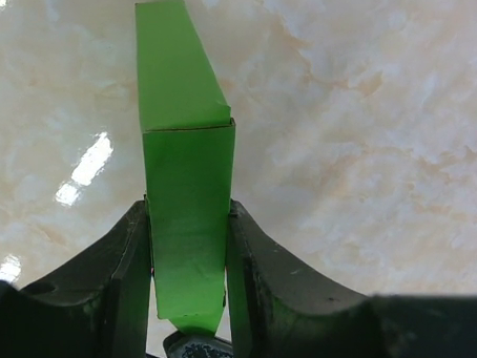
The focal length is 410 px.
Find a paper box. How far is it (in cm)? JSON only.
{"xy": [183, 167], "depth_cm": 11.2}
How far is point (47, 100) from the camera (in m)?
0.230
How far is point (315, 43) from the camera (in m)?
0.261
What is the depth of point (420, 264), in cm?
40.0
